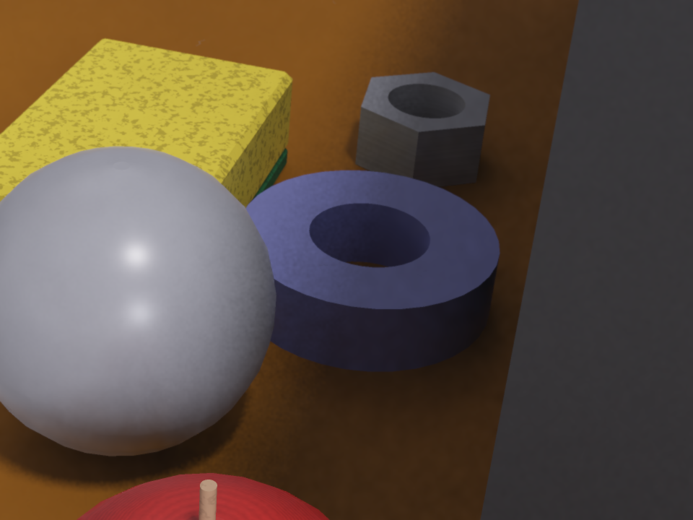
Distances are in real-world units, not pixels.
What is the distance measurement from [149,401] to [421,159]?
0.16 metres

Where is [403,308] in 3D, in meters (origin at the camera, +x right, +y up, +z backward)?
(0.014, -0.012, -0.321)

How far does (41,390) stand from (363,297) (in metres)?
0.09

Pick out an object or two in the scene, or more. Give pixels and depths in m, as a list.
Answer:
- nut (420, 138): 0.399 m

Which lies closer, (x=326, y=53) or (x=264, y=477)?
(x=264, y=477)

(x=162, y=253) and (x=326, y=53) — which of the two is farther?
(x=326, y=53)

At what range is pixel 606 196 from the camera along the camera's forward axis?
0.506 feet

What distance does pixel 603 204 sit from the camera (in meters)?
0.15

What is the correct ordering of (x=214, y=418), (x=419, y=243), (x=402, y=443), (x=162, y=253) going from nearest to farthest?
(x=162, y=253)
(x=214, y=418)
(x=402, y=443)
(x=419, y=243)

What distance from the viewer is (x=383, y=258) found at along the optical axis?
0.37m

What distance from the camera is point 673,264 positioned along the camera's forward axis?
15.7cm

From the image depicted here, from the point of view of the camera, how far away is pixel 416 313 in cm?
32.3

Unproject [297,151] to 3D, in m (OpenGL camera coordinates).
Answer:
(-0.016, 0.035, -0.424)

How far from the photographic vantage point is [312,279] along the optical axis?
0.33m

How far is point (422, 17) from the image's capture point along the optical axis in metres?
0.53

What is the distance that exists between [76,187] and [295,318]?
0.08 m

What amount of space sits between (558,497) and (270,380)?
15.2cm

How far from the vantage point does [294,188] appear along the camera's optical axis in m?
0.36
